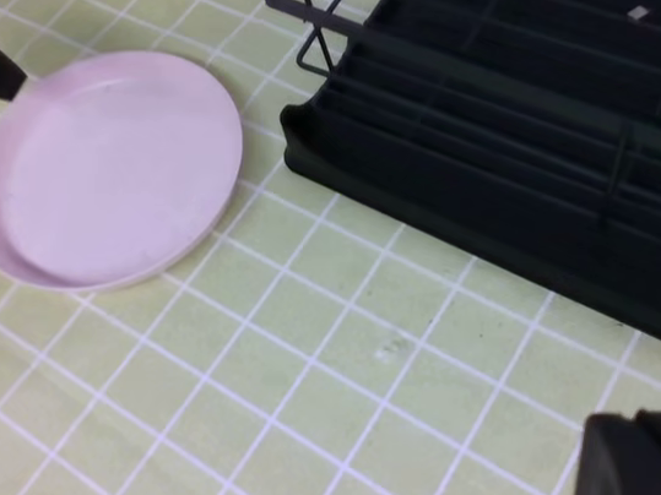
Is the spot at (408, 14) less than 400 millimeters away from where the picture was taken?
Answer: Nope.
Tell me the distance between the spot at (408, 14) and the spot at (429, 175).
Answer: Approx. 134 millimeters.
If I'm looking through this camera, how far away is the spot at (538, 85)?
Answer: Approx. 469 millimeters.
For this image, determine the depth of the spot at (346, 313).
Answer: Approx. 418 millimeters.
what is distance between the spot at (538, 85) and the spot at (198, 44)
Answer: Approx. 242 millimeters.
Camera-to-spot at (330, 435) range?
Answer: Approx. 387 millimeters.
